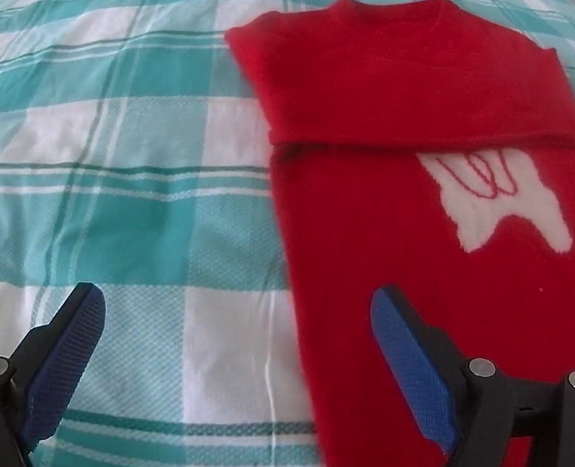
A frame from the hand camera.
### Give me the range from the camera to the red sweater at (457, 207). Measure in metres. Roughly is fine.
0.25 metres.

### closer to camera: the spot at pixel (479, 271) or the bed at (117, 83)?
The spot at pixel (479, 271).

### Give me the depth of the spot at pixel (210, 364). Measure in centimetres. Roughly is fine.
18 centimetres.

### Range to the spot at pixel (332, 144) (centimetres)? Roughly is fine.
26 centimetres.

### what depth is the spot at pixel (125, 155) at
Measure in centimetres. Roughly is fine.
26 centimetres.

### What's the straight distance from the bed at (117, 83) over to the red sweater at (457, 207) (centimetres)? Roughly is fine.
29 centimetres.

